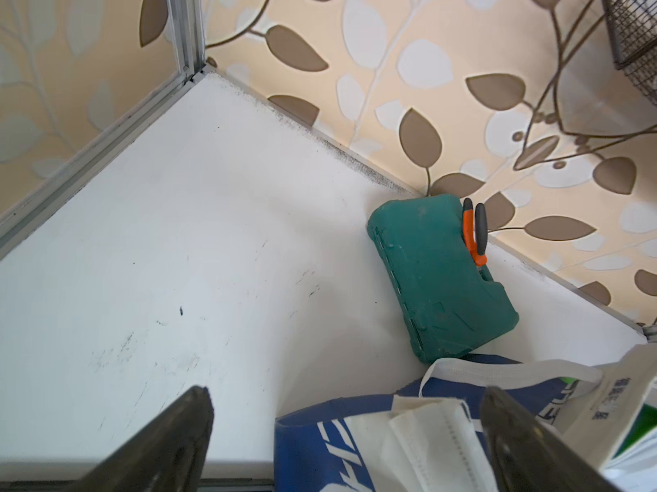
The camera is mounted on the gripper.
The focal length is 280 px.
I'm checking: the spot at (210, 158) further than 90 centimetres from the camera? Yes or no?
No.
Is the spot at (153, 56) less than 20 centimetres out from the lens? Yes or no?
No.
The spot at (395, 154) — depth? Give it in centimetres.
Roughly 53.2 centimetres.
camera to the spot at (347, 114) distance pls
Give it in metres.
Roughly 0.506 metres.
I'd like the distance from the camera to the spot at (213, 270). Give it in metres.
Roughly 0.373 metres.
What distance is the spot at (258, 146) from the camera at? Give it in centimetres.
Roughly 47.3 centimetres.
